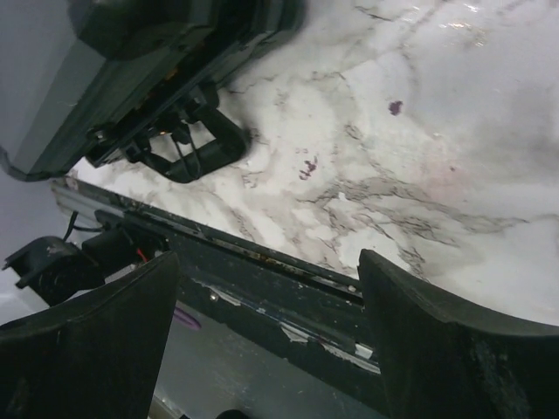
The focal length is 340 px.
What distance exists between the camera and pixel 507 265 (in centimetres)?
20.5

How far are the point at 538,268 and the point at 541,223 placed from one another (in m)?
0.03

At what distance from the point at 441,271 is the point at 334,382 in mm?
195

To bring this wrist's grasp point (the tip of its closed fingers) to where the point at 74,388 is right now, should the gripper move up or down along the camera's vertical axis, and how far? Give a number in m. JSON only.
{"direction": "down", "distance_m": 0.017}

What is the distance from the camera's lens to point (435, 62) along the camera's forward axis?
184 mm

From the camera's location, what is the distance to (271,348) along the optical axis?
409 mm

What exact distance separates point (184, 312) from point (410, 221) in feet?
1.32

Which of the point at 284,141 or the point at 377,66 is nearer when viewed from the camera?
the point at 377,66

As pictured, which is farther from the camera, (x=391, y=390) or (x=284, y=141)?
(x=284, y=141)

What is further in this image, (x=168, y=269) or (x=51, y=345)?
(x=168, y=269)

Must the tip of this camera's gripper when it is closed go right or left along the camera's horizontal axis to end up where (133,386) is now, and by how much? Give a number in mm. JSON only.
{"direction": "left", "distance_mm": 37}

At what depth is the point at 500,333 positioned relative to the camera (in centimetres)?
5.2

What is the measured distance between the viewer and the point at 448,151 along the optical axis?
0.20 meters

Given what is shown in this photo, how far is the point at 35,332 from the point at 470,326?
0.08 metres

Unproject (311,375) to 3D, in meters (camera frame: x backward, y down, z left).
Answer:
(-0.381, 0.183, -0.033)

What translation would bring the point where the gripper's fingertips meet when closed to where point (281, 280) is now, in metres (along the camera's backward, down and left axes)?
(-0.201, 0.051, -0.005)

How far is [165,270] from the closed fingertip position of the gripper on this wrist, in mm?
44

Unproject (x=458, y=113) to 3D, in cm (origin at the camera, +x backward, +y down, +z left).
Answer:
(-18.7, -5.4, -9.8)

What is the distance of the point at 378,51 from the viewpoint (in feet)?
0.66

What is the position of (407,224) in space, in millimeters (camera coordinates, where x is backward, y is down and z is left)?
(-235, 9, -86)

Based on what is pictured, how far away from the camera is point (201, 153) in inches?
12.10

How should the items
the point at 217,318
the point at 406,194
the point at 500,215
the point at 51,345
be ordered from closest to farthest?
the point at 51,345, the point at 500,215, the point at 406,194, the point at 217,318

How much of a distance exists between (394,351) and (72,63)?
0.20 metres

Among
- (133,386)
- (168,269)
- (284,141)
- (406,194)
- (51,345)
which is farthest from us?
(284,141)

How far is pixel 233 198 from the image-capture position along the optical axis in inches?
13.41

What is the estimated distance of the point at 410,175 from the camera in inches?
8.64

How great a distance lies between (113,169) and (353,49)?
396mm
